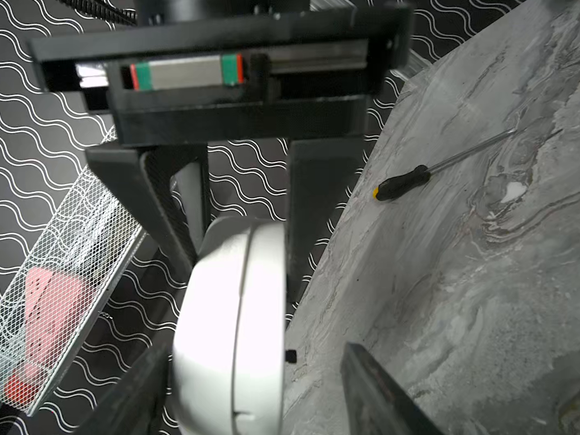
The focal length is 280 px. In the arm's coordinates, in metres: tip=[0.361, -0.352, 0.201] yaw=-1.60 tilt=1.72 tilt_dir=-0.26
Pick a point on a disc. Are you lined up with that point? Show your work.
Disc: at (232, 333)
Where the gripper would land if it went straight down: (257, 360)
Error right in the picture ≈ 0.004 m
Error up in the picture ≈ -0.001 m
Picture right, in the arm's axes = (cos(yaw), sin(yaw)) = (cos(-1.60), sin(-1.60)) = (-0.029, -1.000)
Picture up, in the arm's axes = (-sin(yaw), cos(yaw)) = (1.000, -0.029)
Move = error right * picture right + error up * picture up = 0.004 * (-0.029, -1.000) + (-0.001) * (1.000, -0.029) = (-0.001, -0.004) m
Goal = tip + move = (0.361, -0.352) + (-0.001, -0.004) = (0.360, -0.356) m
Distance to move = sqrt((-0.001)^2 + (-0.004)^2) = 0.004 m
Lined up (within 0.02 m)? 0.004 < 0.02, so yes
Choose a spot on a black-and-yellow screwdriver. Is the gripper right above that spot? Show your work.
Black-and-yellow screwdriver: at (402, 181)
Where the gripper would land if it went straight down: (257, 360)
Error right in the picture ≈ 0.132 m
Error up in the picture ≈ 0.305 m
Picture right, in the arm's axes = (cos(yaw), sin(yaw)) = (cos(-1.60), sin(-1.60)) = (-0.029, -1.000)
Picture up, in the arm's axes = (-sin(yaw), cos(yaw)) = (1.000, -0.029)
Move = error right * picture right + error up * picture up = 0.132 * (-0.029, -1.000) + 0.305 * (1.000, -0.029) = (0.301, -0.141) m
Goal = tip + move = (0.361, -0.352) + (0.301, -0.141) = (0.662, -0.493) m
Distance to move = sqrt(0.301^2 + (-0.141)^2) = 0.332 m
Lined up (within 0.02 m)? 0.332 >= 0.02, so no
